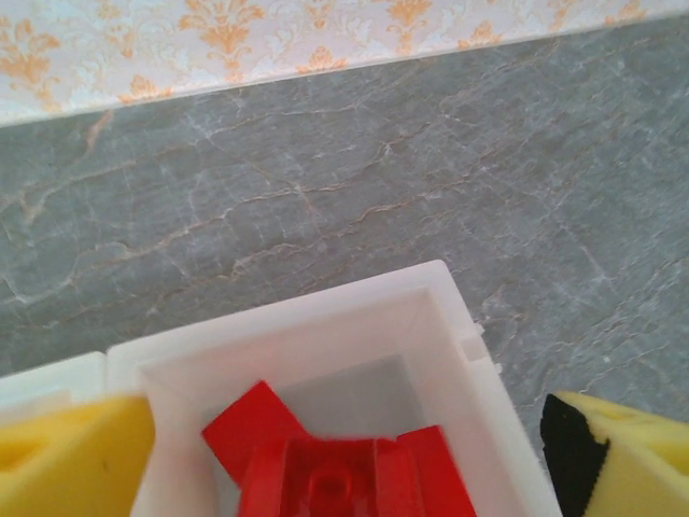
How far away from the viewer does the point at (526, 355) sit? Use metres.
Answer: 0.217 m.
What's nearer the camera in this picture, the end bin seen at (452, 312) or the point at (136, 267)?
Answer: The end bin seen at (452, 312).
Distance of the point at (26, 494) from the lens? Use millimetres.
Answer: 62 mm.
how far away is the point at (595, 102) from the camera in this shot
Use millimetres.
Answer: 310 mm.
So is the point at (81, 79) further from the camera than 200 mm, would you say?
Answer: Yes.
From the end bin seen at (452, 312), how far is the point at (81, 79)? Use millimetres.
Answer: 322 mm.
